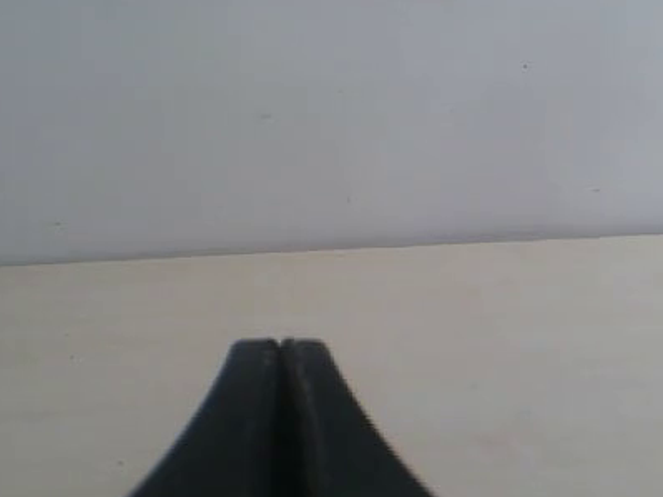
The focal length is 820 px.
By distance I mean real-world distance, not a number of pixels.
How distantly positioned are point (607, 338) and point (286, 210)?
28.0 centimetres

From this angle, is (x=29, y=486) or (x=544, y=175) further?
(x=544, y=175)

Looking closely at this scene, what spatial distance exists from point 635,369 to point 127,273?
389mm

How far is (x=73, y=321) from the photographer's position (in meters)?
0.59

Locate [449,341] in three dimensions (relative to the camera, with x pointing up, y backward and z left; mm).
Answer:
(-66, -603, -84)

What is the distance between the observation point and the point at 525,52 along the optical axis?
723 millimetres

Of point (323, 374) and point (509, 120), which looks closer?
point (323, 374)

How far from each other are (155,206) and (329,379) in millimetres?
611

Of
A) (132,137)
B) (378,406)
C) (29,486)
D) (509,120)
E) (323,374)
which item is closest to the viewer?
(323,374)

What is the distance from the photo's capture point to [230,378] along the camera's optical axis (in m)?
0.10

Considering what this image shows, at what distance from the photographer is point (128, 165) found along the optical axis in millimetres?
673

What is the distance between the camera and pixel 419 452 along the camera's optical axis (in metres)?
0.49

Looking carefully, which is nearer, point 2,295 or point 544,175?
point 2,295

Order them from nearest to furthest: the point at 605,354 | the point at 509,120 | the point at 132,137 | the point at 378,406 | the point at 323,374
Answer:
the point at 323,374
the point at 378,406
the point at 605,354
the point at 132,137
the point at 509,120

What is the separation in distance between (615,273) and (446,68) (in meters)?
0.23

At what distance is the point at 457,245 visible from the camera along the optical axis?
2.499 ft

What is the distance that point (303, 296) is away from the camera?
2.139ft

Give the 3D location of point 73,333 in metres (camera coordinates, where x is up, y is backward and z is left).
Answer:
(-0.060, -0.580, 0.183)

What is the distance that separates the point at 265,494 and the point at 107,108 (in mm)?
608

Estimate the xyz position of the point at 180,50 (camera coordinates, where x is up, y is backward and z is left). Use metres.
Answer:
(0.159, -0.642, 0.122)

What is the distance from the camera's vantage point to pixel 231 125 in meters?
0.68

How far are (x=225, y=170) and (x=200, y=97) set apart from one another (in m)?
0.07

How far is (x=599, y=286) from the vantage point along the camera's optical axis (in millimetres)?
702
